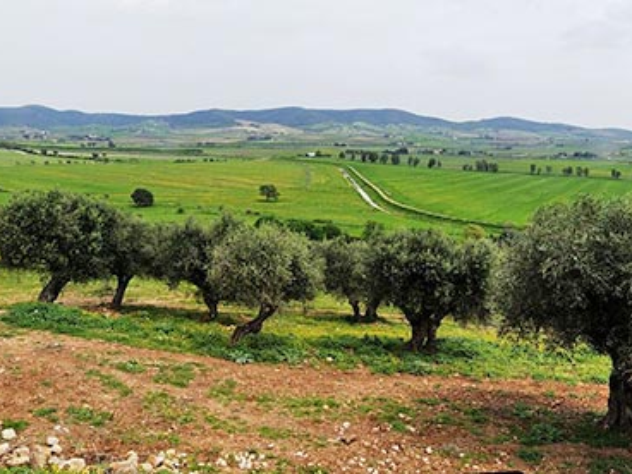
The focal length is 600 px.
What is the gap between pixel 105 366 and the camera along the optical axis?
2551 cm

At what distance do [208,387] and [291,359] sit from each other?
6.10 meters

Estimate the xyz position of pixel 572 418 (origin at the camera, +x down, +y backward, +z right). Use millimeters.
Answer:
(7214, -23158, 10218)

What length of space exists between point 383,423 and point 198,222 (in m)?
28.4

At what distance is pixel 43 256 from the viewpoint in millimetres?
40132

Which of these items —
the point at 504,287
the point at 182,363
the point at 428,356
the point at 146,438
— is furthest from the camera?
the point at 428,356

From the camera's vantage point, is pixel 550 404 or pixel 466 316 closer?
pixel 550 404

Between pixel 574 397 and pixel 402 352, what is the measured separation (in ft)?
32.1

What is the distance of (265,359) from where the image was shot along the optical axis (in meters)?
29.6

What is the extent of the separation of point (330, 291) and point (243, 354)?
2511cm

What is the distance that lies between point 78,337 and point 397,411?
54.5 feet

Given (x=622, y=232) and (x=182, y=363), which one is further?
(x=182, y=363)

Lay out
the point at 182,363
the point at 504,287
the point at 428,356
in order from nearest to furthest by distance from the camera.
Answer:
the point at 504,287 < the point at 182,363 < the point at 428,356

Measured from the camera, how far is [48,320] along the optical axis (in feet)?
108

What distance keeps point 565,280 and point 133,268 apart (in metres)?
34.6

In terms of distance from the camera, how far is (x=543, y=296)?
2112 cm

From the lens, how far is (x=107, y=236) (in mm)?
44944

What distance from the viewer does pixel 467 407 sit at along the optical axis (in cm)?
2401

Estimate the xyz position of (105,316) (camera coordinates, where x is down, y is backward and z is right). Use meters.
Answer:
(4.72, -36.31, -12.35)

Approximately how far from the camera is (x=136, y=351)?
28.8 meters

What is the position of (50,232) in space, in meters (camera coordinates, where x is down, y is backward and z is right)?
(-0.27, -40.68, -17.35)

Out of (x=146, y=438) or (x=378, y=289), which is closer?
(x=146, y=438)

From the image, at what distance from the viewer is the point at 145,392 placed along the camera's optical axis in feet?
75.5
